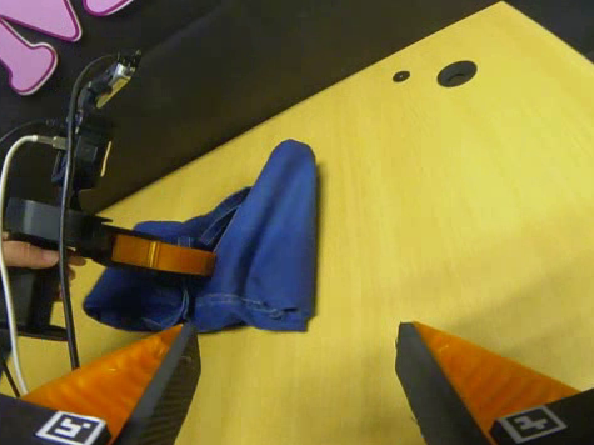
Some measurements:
The distance from the camera to the table near (x=544, y=223) is 265 mm.
How much farther the spot at (x=125, y=93) is than the spot at (x=233, y=291) from the camera: 174 mm.
The z-distance from the camera to the jeans near (x=269, y=248) is 411 mm.
Relative to the spot at (x=504, y=275), the spot at (x=116, y=166) is further back by 463 mm.
The camera is separated from the spot at (x=320, y=405) by 294 mm.
The camera is separated from the spot at (x=153, y=351) by 136 mm.
